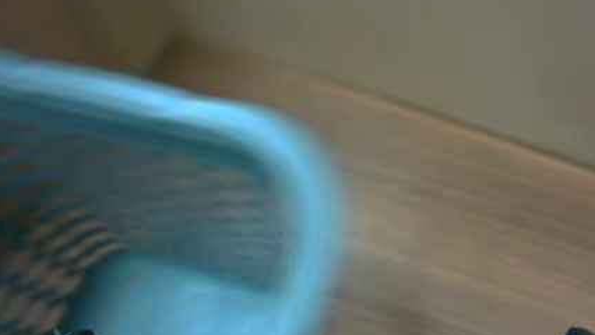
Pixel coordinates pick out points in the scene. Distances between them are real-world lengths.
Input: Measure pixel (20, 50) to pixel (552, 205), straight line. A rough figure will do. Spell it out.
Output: fifty-seven centimetres
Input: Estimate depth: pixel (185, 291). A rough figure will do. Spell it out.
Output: forty-six centimetres
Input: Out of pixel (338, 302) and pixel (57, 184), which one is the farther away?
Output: pixel (338, 302)
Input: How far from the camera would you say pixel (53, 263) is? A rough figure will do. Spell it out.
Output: forty-one centimetres
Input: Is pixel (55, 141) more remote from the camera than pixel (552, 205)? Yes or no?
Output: no
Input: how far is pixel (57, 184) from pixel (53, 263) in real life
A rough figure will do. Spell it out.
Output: ten centimetres
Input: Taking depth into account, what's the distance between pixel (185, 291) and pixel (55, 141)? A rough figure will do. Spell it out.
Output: twenty-two centimetres
